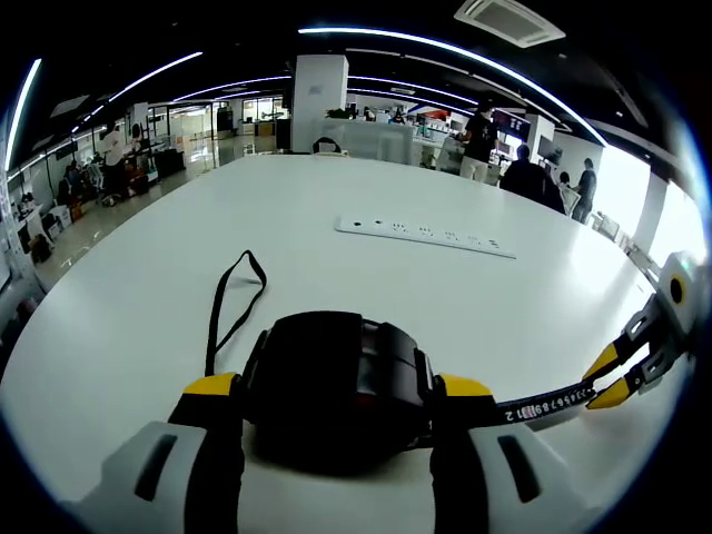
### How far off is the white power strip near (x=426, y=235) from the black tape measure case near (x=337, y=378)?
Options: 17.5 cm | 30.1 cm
30.1 cm

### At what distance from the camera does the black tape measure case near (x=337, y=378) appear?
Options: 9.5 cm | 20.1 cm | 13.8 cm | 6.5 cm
6.5 cm

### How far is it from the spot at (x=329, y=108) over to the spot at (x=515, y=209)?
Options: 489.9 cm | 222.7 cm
489.9 cm

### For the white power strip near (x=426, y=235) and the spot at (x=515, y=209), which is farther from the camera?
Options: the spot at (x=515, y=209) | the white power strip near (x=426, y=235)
the spot at (x=515, y=209)

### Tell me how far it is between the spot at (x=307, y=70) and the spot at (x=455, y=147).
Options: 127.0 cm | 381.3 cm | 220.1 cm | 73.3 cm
381.3 cm

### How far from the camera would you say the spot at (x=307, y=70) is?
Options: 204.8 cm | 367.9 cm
367.9 cm

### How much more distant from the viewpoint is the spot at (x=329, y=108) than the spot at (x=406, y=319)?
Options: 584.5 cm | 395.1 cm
395.1 cm

